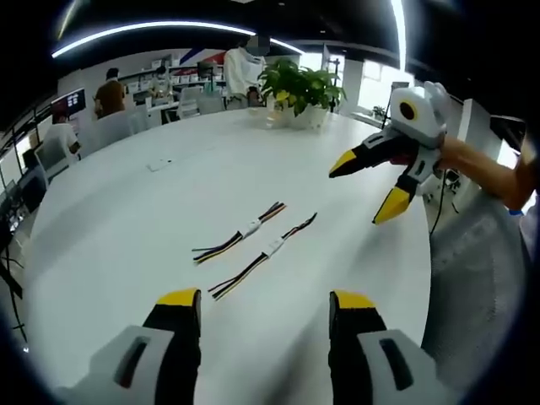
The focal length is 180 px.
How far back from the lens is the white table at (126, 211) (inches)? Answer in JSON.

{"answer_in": 9.5}

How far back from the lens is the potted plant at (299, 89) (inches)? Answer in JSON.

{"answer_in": 22.7}

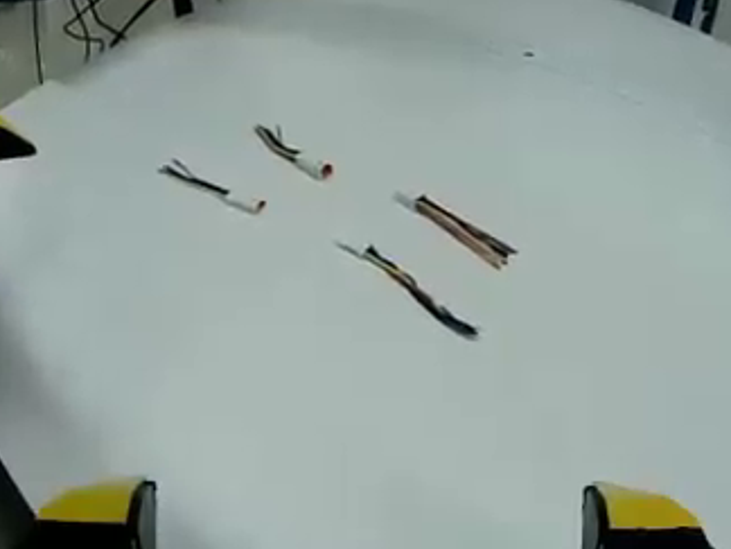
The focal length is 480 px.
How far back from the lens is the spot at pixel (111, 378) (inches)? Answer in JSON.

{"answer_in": 8.1}

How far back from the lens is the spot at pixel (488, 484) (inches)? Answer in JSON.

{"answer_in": 6.9}

